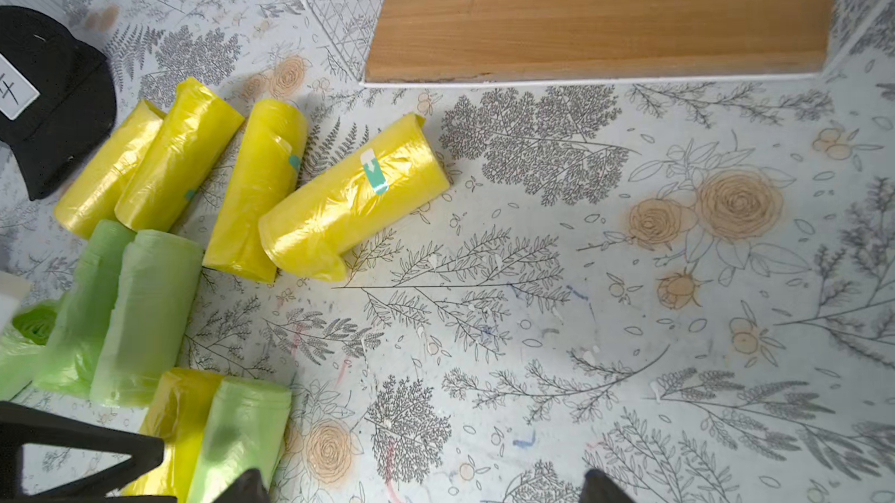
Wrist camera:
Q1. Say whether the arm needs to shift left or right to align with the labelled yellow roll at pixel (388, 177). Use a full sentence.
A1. From the hand's current position, the labelled yellow roll at pixel (388, 177) is to the left.

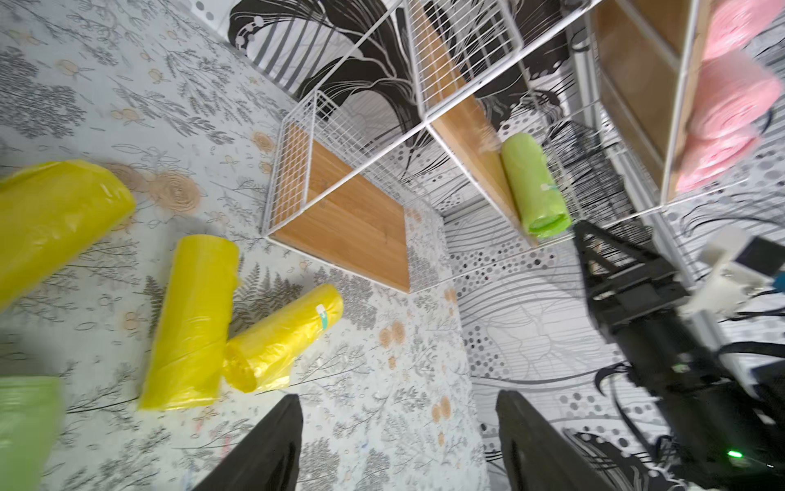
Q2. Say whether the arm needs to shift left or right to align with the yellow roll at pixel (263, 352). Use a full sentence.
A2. From the hand's current position, the yellow roll at pixel (263, 352) is to the left.

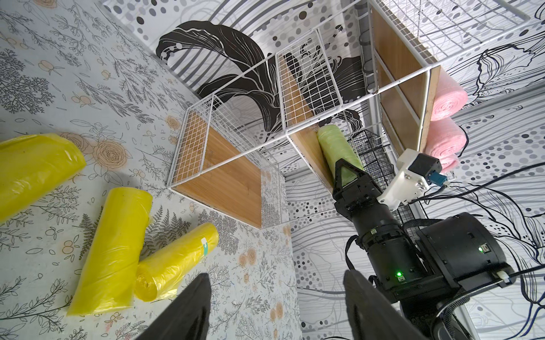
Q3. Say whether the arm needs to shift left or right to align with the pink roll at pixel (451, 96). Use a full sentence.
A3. From the hand's current position, the pink roll at pixel (451, 96) is to the right.

